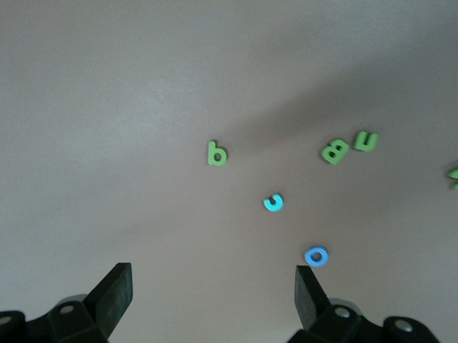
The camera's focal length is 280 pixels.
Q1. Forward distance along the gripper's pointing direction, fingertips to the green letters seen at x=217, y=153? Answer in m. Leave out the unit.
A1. 0.221

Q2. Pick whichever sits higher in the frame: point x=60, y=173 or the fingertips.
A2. point x=60, y=173

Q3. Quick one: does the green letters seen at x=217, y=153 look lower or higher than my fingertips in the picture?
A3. higher

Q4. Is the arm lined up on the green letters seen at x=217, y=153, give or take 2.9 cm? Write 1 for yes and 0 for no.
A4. 0

